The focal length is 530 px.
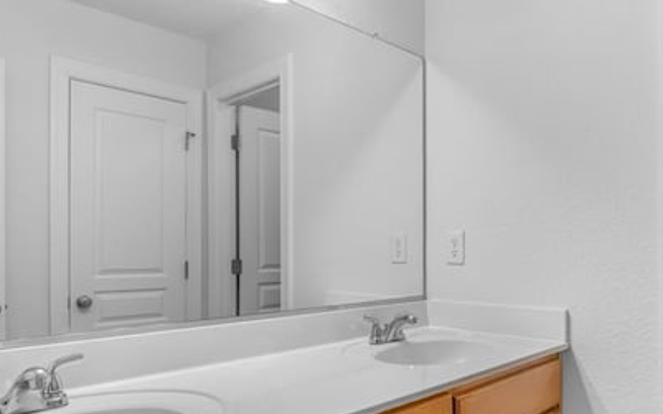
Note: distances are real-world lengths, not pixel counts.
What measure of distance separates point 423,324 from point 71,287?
1.09 metres

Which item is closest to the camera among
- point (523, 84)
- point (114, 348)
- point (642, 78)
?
point (114, 348)

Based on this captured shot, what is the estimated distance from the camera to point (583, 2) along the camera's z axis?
1.46 meters

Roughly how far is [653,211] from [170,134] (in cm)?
119

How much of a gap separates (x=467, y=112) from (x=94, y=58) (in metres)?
1.08

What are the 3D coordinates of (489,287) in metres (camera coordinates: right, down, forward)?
(0.50, 0.25, 1.60)

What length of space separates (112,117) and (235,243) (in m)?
0.40

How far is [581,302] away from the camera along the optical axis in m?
1.39

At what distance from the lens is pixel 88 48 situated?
3.81 feet

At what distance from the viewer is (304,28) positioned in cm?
154

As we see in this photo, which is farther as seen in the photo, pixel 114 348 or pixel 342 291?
pixel 342 291

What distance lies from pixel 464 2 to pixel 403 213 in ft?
2.37

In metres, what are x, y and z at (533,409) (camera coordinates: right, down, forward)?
(0.51, 0.52, 1.26)

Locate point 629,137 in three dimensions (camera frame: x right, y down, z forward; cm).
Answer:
(78, -18, 134)

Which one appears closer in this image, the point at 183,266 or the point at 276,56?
the point at 183,266

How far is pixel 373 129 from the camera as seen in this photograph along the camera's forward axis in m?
1.75

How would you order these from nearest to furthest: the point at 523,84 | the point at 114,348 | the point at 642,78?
1. the point at 114,348
2. the point at 642,78
3. the point at 523,84

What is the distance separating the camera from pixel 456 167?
1723 millimetres

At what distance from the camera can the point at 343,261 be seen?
1618mm

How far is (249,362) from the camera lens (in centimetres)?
126

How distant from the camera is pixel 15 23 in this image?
42.3 inches

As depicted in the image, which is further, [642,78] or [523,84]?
[523,84]

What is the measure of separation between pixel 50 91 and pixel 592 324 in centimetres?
139
